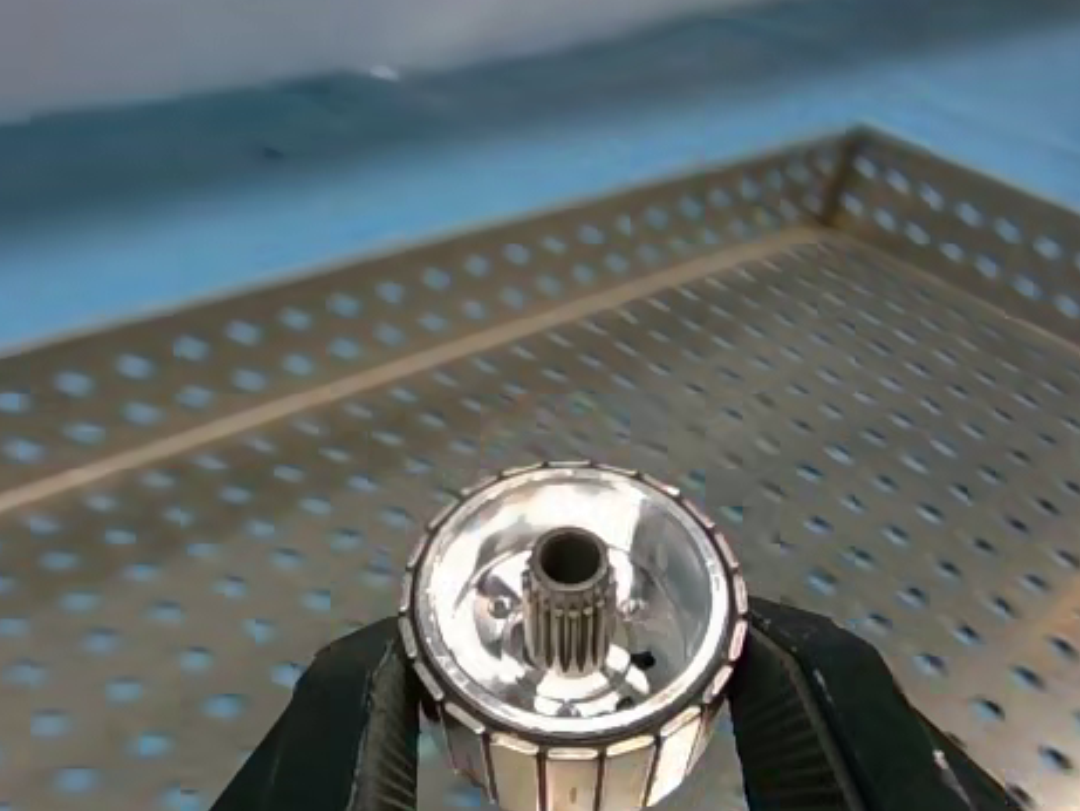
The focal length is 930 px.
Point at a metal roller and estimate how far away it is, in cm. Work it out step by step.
Location: (568, 645)
Edges: (512, 471), (653, 800)
Apparent span = sqrt((653 - 512)^2 + (800 - 471)^2) = 358 px
Actual span ≈ 4.0 cm
Depth = focal length * actual span / apparent span = 930 * 4.0 / 358 = 10.4 cm
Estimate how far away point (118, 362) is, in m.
0.231
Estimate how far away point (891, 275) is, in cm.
34.5
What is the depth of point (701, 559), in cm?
10.0
